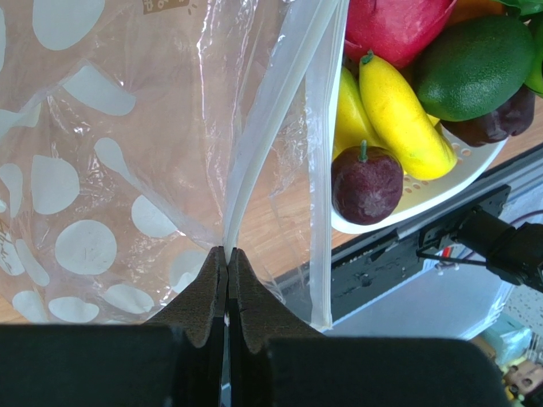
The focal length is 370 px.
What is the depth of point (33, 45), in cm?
21.8
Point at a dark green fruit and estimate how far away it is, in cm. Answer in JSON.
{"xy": [475, 63], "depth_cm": 23.6}
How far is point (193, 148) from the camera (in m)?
0.29
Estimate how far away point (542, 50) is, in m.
0.25
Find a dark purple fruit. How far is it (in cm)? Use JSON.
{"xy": [365, 167], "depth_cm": 25.7}
